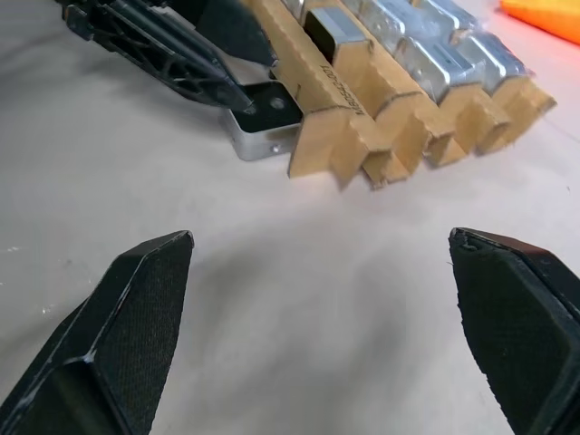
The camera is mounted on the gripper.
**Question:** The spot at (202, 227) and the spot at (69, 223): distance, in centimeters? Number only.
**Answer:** 6.2

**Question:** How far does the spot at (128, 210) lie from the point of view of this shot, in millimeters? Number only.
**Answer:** 178

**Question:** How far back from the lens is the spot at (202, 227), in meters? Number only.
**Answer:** 0.180

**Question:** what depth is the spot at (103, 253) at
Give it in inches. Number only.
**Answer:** 6.5

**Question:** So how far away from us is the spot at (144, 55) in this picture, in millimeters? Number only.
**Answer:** 163

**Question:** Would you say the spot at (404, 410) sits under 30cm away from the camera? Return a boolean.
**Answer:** True

